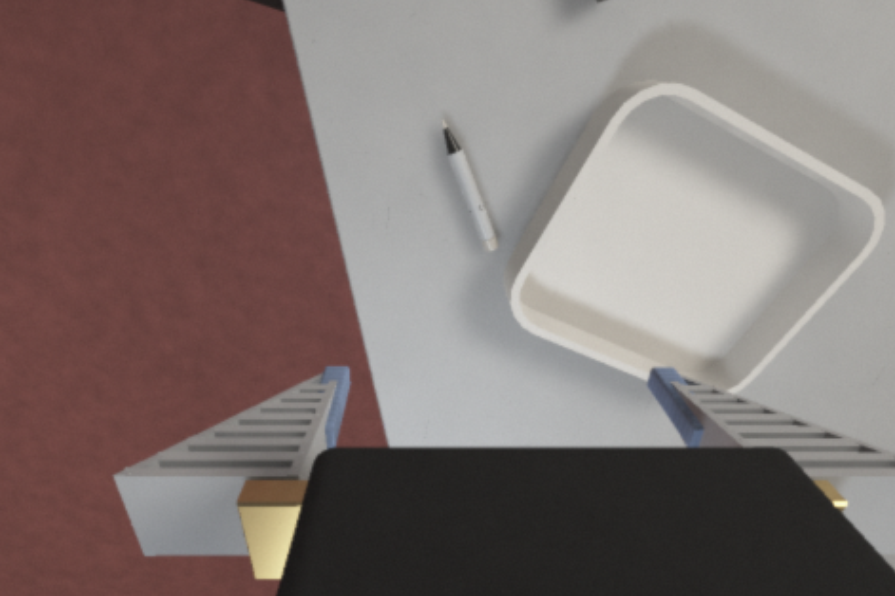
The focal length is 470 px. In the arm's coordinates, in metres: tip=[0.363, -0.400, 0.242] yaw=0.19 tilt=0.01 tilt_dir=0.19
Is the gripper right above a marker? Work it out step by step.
Marker: at (470, 190)
Where the gripper would land: (448, 167)
Error right in the image ~ 0.019 m
Error up in the image ~ -0.017 m
Image right, in the arm's axes = (cos(yaw), sin(yaw)) = (cos(0.19), sin(0.19)) = (0.982, 0.189)
Image up, in the arm's axes = (-sin(yaw), cos(yaw)) = (-0.189, 0.982)
Move = error right * image right + error up * image up = 0.019 * (0.982, 0.189) + (-0.017) * (-0.189, 0.982) = (0.022, -0.013) m
Goal = tip + move = (0.363, -0.400) + (0.022, -0.013) = (0.385, -0.413) m
Length of the move = sqrt(0.022**2 + (-0.013)**2) = 0.026 m
Lined up (within 0.02 m)? 0.026 >= 0.02, so no
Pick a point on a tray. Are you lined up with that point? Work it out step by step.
Tray: at (686, 240)
Where the gripper would land: (448, 167)
Error right in the image ~ 0.228 m
Error up in the image ~ -0.065 m
Image right, in the arm's axes = (cos(yaw), sin(yaw)) = (cos(0.19), sin(0.19)) = (0.982, 0.189)
Image up, in the arm's axes = (-sin(yaw), cos(yaw)) = (-0.189, 0.982)
Move = error right * image right + error up * image up = 0.228 * (0.982, 0.189) + (-0.065) * (-0.189, 0.982) = (0.236, -0.021) m
Goal = tip + move = (0.363, -0.400) + (0.236, -0.021) = (0.599, -0.421) m
Length of the move = sqrt(0.236**2 + (-0.021)**2) = 0.237 m
Lined up (within 0.02 m)? 0.237 >= 0.02, so no
